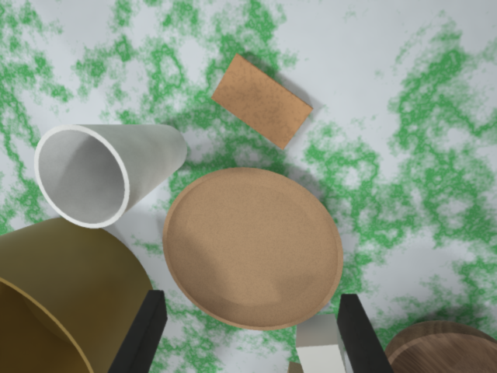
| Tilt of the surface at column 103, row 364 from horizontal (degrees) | 84° |
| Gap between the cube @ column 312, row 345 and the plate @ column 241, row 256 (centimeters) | 0.5 cm |
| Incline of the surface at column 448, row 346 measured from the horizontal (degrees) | 0° |
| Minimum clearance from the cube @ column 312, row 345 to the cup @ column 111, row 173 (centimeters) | 19.5 cm |
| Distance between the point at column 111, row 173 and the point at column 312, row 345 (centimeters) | 23.5 cm |
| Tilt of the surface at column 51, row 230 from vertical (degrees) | 6° |
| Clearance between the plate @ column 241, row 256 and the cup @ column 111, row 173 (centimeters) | 1.7 cm |
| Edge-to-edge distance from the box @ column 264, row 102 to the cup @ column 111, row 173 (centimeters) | 4.5 cm |
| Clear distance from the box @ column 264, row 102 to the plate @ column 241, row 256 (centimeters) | 2.0 cm |
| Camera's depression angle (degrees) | 69° |
